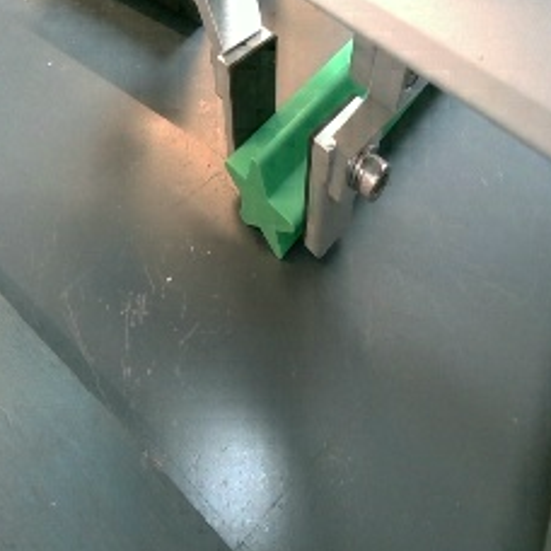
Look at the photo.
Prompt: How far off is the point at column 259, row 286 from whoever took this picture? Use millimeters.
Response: 143 millimeters.

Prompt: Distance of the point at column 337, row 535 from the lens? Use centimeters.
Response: 11.0 centimeters.

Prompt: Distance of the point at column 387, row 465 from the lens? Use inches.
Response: 4.6 inches.

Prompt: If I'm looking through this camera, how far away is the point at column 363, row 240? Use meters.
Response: 0.151 meters.

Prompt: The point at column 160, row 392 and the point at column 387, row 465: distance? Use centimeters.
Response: 7.6 centimeters.

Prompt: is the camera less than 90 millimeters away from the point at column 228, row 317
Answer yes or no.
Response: No.

